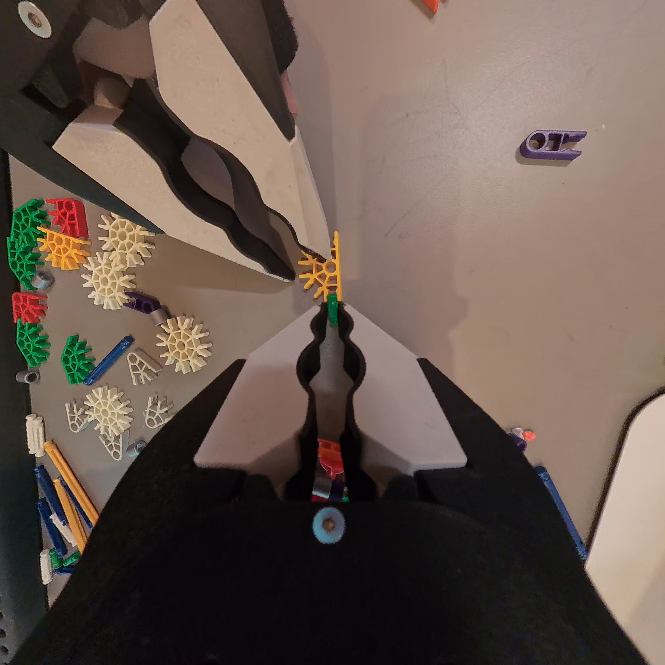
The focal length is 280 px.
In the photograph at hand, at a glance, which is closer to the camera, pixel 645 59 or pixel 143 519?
pixel 143 519

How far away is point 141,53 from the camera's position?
0.09 m

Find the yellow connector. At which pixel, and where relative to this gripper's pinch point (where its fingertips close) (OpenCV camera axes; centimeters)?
(324, 270), offset (-0.5, -2.0, 0.4)

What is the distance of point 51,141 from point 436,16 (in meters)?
0.17

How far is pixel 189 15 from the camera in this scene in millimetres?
70

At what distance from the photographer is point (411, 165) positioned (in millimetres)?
143

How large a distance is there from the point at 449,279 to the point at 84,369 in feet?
0.84

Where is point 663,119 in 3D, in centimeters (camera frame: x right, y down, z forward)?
(14.2, -9.2, 12.0)

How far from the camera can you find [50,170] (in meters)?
0.10

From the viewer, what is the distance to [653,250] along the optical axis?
12.8 cm

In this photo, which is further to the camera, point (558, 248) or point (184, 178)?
point (558, 248)

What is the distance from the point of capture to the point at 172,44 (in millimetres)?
74

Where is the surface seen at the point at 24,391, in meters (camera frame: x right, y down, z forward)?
(-0.244, 0.047, 0.221)

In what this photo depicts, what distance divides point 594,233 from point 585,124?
48 millimetres

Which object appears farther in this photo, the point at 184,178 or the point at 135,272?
the point at 135,272

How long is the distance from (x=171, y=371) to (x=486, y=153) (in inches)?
8.95

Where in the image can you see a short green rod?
(333, 308)

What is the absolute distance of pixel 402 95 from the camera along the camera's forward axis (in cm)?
13.9

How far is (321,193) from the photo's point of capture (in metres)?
0.15
